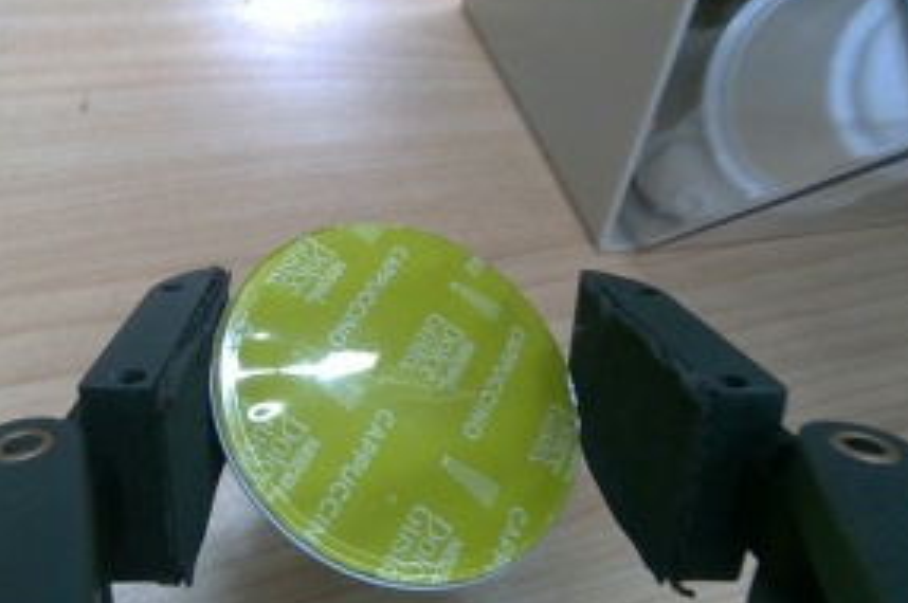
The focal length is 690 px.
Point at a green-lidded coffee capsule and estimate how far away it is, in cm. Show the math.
Location: (395, 398)
Endpoints: (257, 268), (534, 544)
Span in pixels = √((534 - 257)² + (544 - 268)²) = 391 px
True span ≈ 4.7 cm
Distance from the camera = focal length × true span / span in pixels = 690 × 4.7 / 391 = 8.3 cm
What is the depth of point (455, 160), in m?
0.210
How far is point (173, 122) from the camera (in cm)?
20.5
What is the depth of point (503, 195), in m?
0.204
